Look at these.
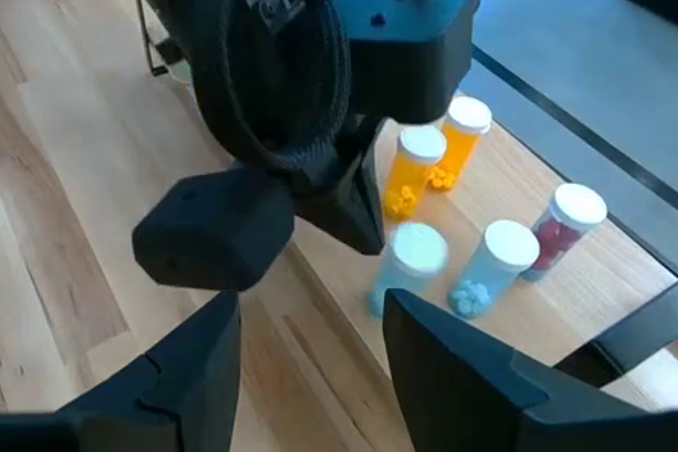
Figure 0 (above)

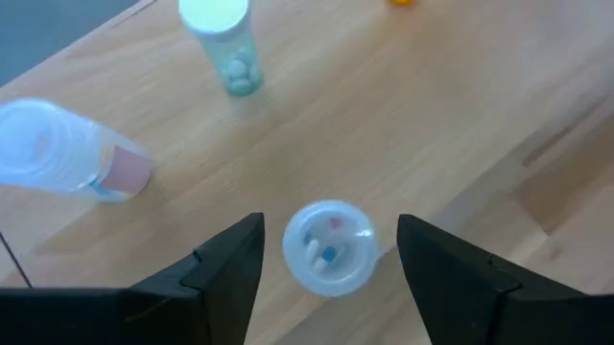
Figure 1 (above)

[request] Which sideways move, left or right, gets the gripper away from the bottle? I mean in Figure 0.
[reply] left
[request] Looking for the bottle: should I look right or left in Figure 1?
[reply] left
